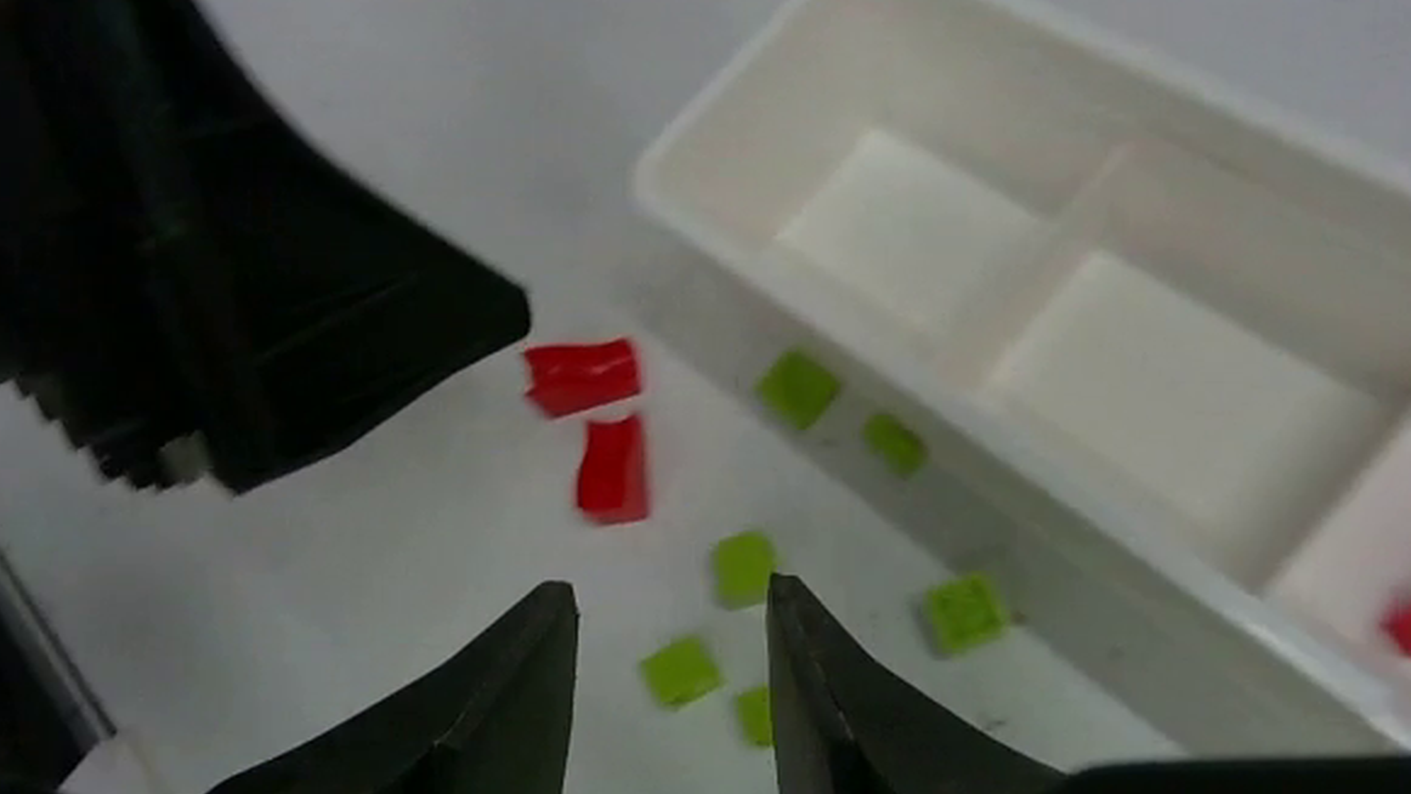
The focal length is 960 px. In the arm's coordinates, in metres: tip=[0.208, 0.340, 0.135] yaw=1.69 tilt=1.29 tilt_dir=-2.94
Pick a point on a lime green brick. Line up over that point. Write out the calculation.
Lime green brick: at (800, 389)
Where the gripper would land: (808, 714)
Offset right in the image ≈ 0.006 m
Offset up in the image ≈ 0.088 m
Image right, in the arm's axes = (cos(yaw), sin(yaw)) = (cos(1.69), sin(1.69)) = (-0.119, 0.993)
Image up, in the arm's axes = (-sin(yaw), cos(yaw)) = (-0.993, -0.119)
Move = offset right × image right + offset up × image up = 0.006 × (-0.119, 0.993) + 0.088 × (-0.993, -0.119) = (-0.088, -0.005) m
New position = tip + move = (0.208, 0.340) + (-0.088, -0.005) = (0.120, 0.335) m
Distance to move = √((-0.088)² + (-0.005)²) = 0.088 m
Lined up already (within 0.02 m)? 0.088 ≥ 0.02, so no
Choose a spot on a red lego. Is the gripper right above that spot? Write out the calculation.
Red lego: at (610, 481)
Where the gripper would land: (808, 714)
Offset right in the image ≈ -0.051 m
Offset up in the image ≈ 0.065 m
Image right, in the arm's axes = (cos(yaw), sin(yaw)) = (cos(1.69), sin(1.69)) = (-0.119, 0.993)
Image up, in the arm's axes = (-sin(yaw), cos(yaw)) = (-0.993, -0.119)
Move = offset right × image right + offset up × image up = -0.051 × (-0.119, 0.993) + 0.065 × (-0.993, -0.119) = (-0.058, -0.058) m
New position = tip + move = (0.208, 0.340) + (-0.058, -0.058) = (0.150, 0.282) m
Distance to move = √((-0.058)² + (-0.058)²) = 0.082 m
Lined up (within 0.02 m)? 0.082 ≥ 0.02, so no
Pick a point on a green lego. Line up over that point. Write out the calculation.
Green lego: at (967, 615)
Where the gripper would land: (808, 714)
Offset right in the image ≈ 0.043 m
Offset up in the image ≈ 0.020 m
Image right, in the arm's axes = (cos(yaw), sin(yaw)) = (cos(1.69), sin(1.69)) = (-0.119, 0.993)
Image up, in the arm's axes = (-sin(yaw), cos(yaw)) = (-0.993, -0.119)
Move = offset right × image right + offset up × image up = 0.043 × (-0.119, 0.993) + 0.020 × (-0.993, -0.119) = (-0.025, 0.040) m
New position = tip + move = (0.208, 0.340) + (-0.025, 0.040) = (0.183, 0.380) m
Distance to move = √((-0.025)² + 0.040²) = 0.047 m
Lined up already (within 0.02 m)? 0.047 ≥ 0.02, so no
